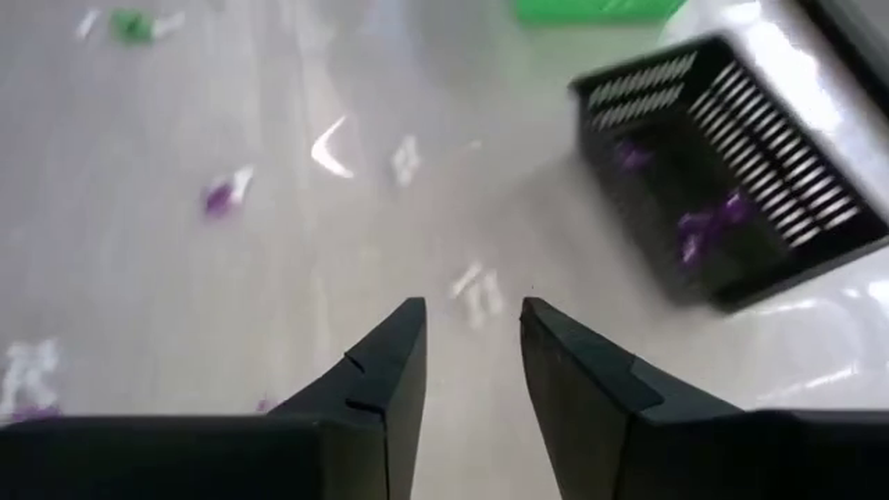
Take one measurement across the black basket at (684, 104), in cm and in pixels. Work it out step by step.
True size ≈ 15.1 cm
Opposite edges: (652, 56), (791, 282)
Size in the image = √((791 - 652)² + (282 - 56)²) = 265 px
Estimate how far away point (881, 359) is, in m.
0.253
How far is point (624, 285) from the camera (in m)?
0.272
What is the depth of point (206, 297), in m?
0.273
